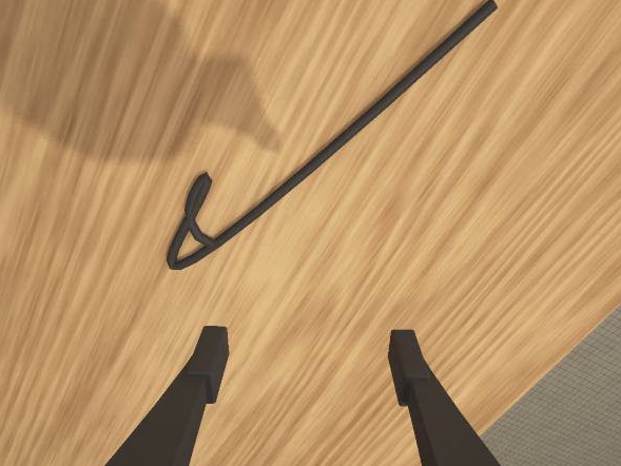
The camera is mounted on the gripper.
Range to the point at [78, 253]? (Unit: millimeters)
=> about 207 millimeters
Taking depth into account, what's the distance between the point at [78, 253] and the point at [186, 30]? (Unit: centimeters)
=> about 12.3 centimeters
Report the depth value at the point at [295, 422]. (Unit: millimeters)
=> about 270 millimeters
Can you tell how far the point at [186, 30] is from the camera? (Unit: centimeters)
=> about 16.3 centimeters
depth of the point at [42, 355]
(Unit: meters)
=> about 0.236 meters
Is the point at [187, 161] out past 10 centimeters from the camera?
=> yes
